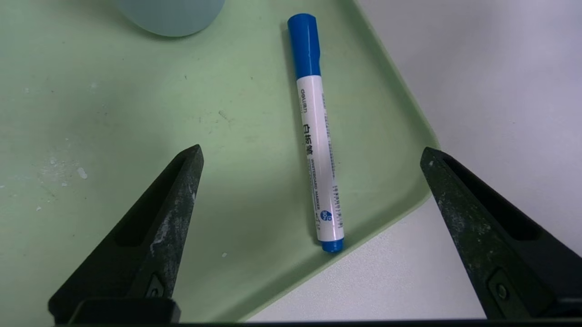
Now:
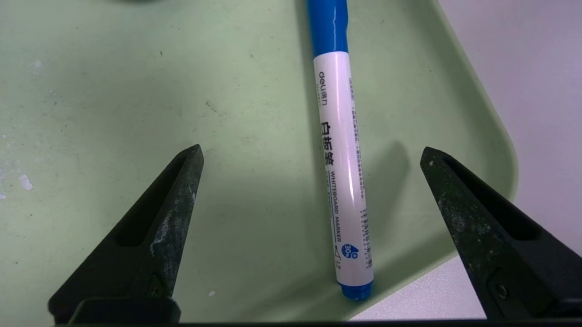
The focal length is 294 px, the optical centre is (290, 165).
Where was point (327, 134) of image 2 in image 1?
[307, 133]
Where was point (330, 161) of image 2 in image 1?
[310, 152]
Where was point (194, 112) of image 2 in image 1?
[210, 119]
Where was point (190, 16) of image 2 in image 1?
[206, 50]
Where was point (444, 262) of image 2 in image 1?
[397, 221]
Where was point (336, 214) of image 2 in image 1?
[316, 189]
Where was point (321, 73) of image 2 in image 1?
[302, 90]
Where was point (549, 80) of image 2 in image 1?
[462, 93]
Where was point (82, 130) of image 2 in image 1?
[126, 133]
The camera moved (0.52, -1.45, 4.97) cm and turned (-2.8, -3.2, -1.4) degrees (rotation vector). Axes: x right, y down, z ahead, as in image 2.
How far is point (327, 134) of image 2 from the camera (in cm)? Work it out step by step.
Match in image 1: (307, 133)
Lens distortion: small
Corrected for the turn = (307, 133) rotated by (2.8, 3.2, 1.4) degrees = (325, 119)
Shift in y = 119 - 134 = -15 px
Pixels from centre = 119 - 165 = -46 px
Depth = (focal length * move down - pixels from centre * move ahead) / shift = (294 * (-1.45) - (-46) * 4.97) / (-15) = (-426.3 - (-228.62)) / (-15) = -197.68 / (-15) = 13.2 cm
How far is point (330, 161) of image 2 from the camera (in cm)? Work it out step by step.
Match in image 1: (310, 152)
Lens distortion: small
Corrected for the turn = (310, 152) rotated by (2.8, 3.2, 1.4) degrees = (327, 138)
Shift in y = 138 - 161 = -23 px
Pixels from centre = 138 - 165 = -27 px
Depth = (focal length * move down - pixels from centre * move ahead) / shift = (294 * (-1.45) - (-27) * 4.97) / (-23) = (-426.3 - (-134.19)) / (-23) = -292.11 / (-23) = 12.7 cm
